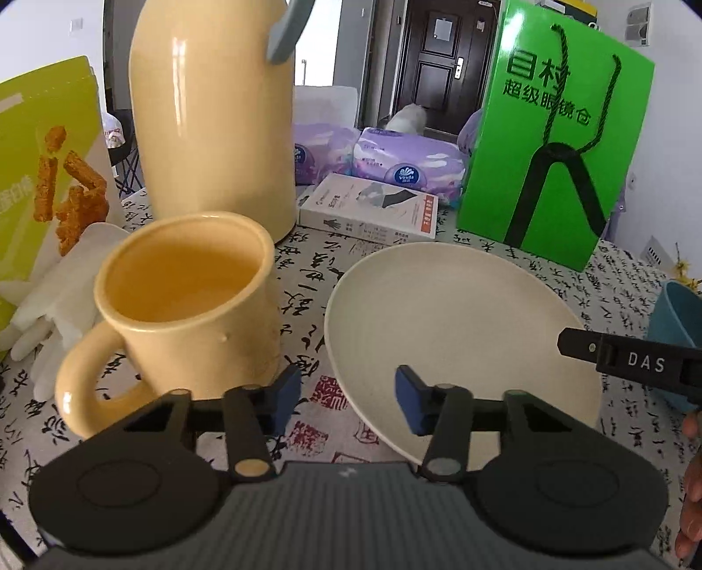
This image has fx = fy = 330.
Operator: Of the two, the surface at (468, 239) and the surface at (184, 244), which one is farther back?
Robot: The surface at (468, 239).
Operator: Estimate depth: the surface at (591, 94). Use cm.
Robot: Around 20.8 centimetres.
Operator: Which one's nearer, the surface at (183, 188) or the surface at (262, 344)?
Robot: The surface at (262, 344).
